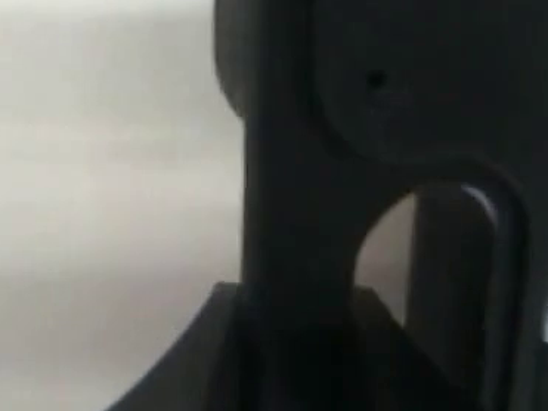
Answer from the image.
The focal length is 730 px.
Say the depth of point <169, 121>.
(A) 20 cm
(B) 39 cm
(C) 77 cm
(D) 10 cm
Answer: (A)
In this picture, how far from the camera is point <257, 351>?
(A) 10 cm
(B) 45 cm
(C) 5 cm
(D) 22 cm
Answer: (A)
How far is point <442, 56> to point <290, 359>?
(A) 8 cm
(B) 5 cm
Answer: (B)
